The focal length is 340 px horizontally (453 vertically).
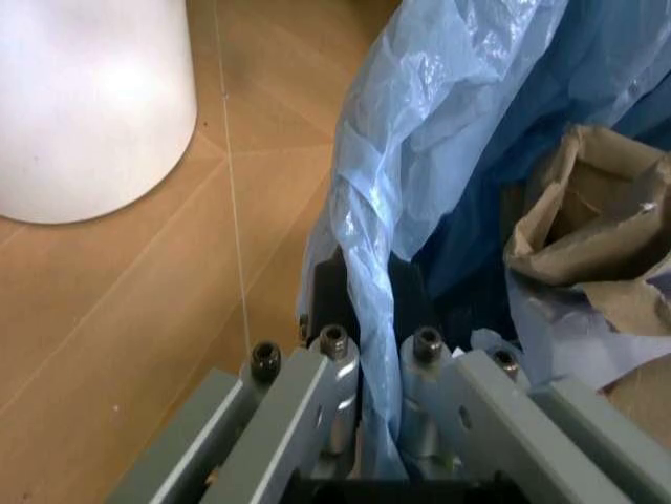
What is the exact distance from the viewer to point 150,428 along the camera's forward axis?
370mm

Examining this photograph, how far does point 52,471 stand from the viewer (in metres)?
0.337

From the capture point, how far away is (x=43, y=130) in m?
0.348

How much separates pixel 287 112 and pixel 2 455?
1.658ft

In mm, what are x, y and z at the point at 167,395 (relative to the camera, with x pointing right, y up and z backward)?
(-193, -121, -385)

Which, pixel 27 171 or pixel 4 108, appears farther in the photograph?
pixel 27 171

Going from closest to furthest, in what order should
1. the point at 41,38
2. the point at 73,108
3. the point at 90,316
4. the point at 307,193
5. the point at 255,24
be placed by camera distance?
the point at 41,38 < the point at 73,108 < the point at 90,316 < the point at 307,193 < the point at 255,24

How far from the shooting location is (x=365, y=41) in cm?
74.2

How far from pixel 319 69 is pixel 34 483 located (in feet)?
2.051

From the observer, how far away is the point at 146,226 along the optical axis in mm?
465

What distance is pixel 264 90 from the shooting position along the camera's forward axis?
0.620 m

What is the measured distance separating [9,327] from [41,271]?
2.25 inches

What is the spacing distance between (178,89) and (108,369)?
11.15 inches

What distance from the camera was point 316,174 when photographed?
56.1 centimetres

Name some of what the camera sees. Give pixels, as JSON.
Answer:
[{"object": "liner", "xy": [418, 137]}]

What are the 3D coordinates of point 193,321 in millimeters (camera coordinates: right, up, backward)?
(-179, -63, -425)

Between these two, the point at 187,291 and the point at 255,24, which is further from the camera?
the point at 255,24

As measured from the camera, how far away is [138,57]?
0.370 metres
